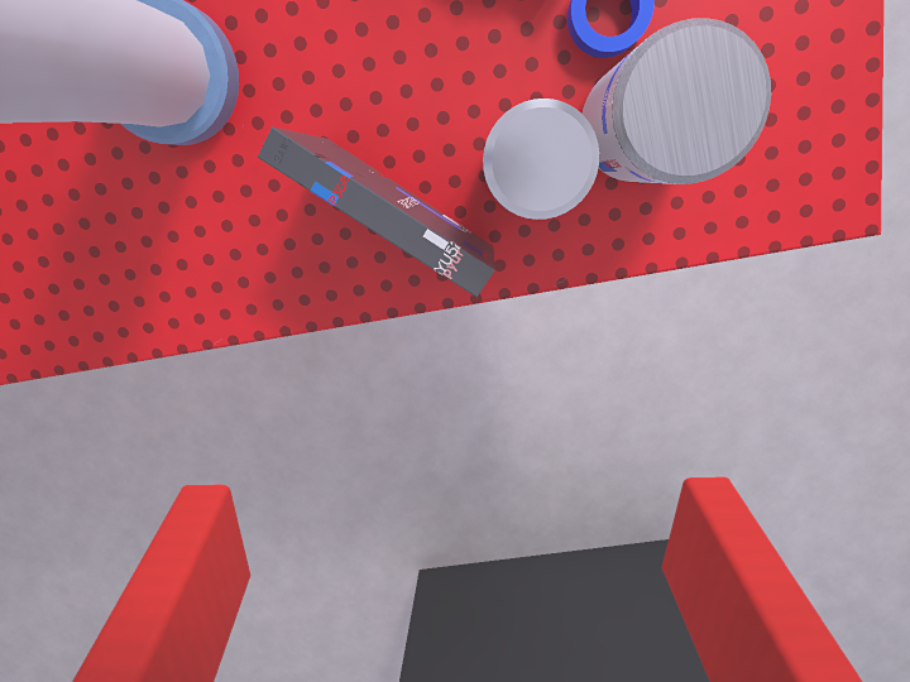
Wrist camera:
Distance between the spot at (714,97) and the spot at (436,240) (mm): 149
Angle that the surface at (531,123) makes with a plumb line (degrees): 90
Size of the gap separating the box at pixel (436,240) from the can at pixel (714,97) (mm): 86
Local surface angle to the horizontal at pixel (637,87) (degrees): 0
